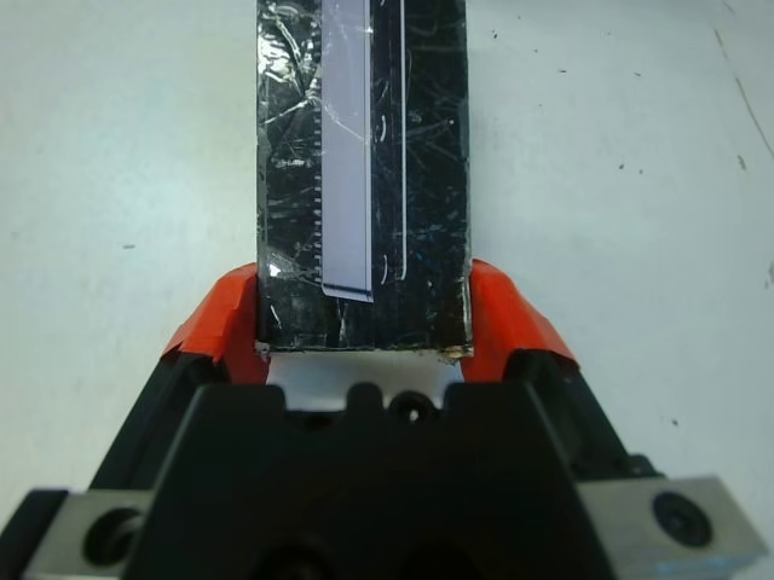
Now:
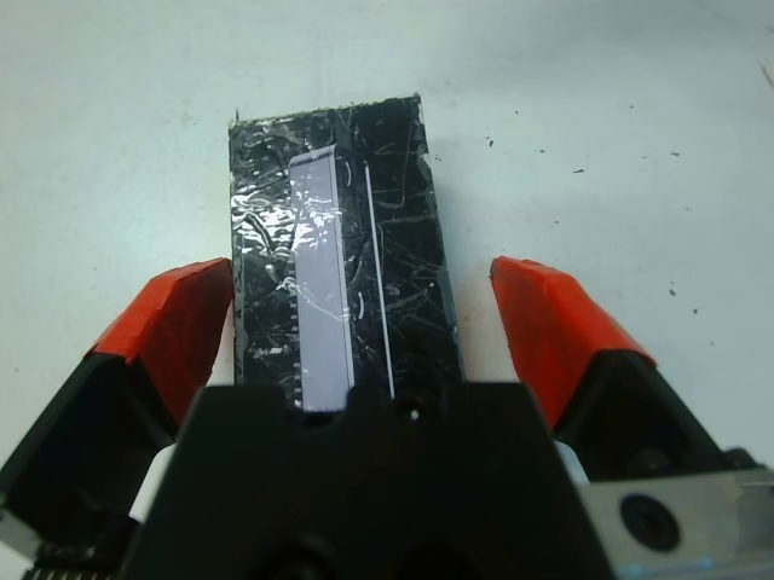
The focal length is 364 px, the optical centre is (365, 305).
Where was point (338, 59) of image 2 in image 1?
out of view
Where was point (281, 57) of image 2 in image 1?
out of view
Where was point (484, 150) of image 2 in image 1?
hidden
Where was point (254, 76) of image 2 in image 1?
out of view
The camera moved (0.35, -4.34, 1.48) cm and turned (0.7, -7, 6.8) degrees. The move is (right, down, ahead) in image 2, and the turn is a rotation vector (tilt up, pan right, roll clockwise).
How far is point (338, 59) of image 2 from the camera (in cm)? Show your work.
In image 1: out of view, so can't triangulate
Depth ~ 14.6 cm
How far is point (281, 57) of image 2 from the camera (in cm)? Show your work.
In image 1: out of view, so can't triangulate
Depth ~ 14.7 cm
